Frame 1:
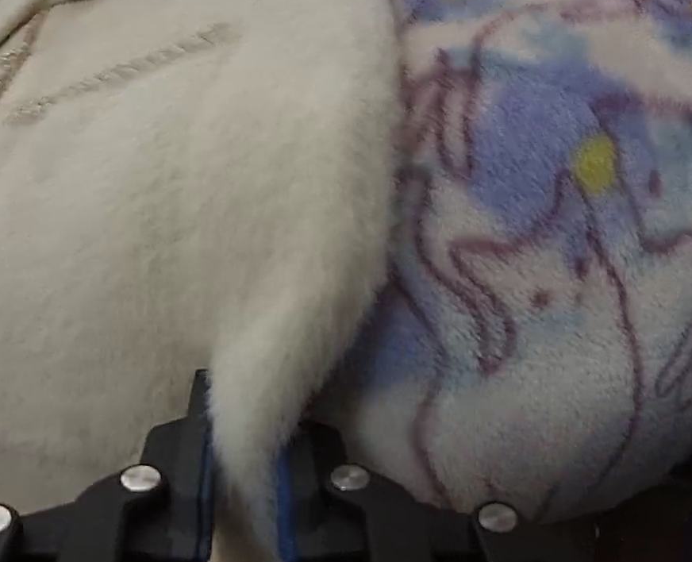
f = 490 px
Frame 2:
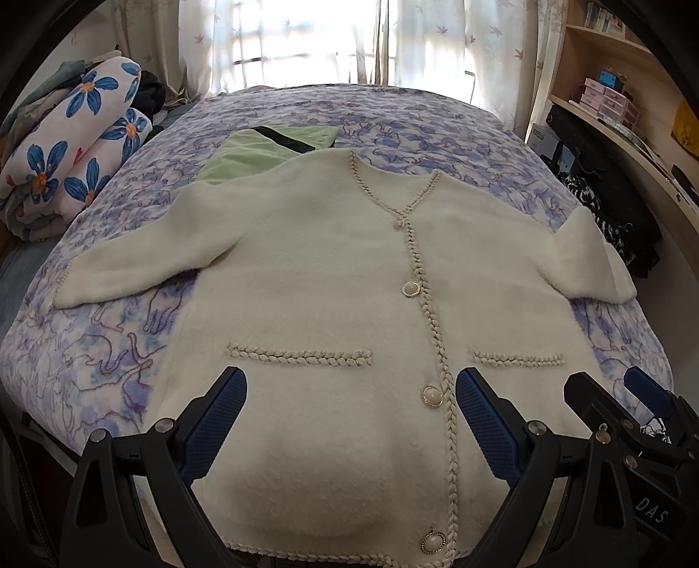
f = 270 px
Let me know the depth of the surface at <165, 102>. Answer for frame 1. 16.1 centimeters.
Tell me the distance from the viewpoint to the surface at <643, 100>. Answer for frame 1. 10.7 centimeters.
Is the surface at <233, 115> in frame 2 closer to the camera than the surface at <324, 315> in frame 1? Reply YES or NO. NO.
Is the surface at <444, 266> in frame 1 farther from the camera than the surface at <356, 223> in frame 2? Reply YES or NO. NO.
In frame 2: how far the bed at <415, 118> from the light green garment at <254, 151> 56.1 centimeters.
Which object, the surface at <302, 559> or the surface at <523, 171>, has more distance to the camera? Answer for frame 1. The surface at <523, 171>.
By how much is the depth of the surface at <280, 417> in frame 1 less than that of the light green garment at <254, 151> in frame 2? 38.2 centimeters.
